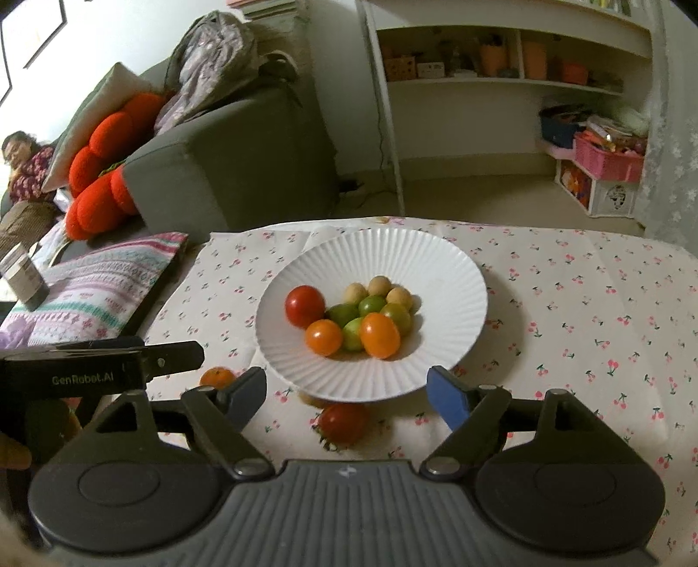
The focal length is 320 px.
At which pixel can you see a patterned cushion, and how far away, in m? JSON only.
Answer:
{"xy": [96, 284], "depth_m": 0.388}

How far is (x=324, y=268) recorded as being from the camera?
1.157 feet

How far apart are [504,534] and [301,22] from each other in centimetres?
117.9

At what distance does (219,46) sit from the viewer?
1.866 feet

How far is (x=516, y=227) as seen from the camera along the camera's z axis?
1.240 feet

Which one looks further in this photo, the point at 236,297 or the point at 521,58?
the point at 521,58

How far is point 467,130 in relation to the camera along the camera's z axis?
44.15 inches

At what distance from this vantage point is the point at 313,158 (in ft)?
2.93

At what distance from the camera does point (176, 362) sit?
0.575ft

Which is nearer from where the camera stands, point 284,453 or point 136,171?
point 284,453

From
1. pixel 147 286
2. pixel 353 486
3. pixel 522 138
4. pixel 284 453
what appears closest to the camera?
pixel 353 486

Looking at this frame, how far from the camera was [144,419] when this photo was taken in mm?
64

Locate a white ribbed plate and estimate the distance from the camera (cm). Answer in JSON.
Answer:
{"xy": [445, 266], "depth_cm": 30.8}

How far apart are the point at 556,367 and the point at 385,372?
0.15m

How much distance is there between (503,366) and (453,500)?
23.9 centimetres

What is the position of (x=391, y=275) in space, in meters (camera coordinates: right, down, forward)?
(0.047, -0.022, 0.339)

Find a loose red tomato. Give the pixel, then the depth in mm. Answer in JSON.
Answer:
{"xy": [343, 423], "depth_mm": 217}

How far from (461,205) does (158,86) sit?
1.09 metres

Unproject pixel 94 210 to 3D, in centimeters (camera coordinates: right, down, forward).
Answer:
(-52.2, -17.6, 50.3)

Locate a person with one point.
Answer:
[22, 162]

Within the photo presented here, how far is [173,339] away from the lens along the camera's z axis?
36.3 centimetres
